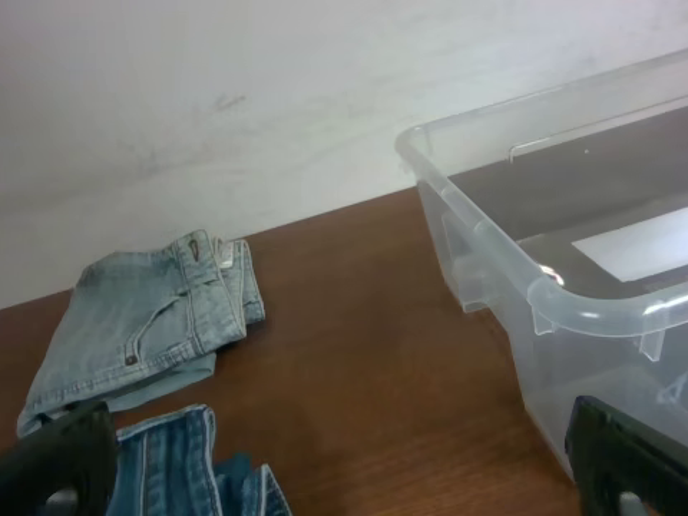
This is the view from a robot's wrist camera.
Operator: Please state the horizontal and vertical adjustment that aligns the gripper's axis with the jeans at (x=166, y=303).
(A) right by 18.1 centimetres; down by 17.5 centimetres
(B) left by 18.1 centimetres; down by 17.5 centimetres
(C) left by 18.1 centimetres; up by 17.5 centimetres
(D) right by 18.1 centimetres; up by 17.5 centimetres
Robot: (B)
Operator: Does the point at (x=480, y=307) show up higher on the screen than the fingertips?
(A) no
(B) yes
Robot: (B)
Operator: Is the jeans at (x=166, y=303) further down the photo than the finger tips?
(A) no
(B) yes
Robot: (A)
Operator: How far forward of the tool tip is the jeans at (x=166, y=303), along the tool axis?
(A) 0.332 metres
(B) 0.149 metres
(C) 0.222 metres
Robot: (A)
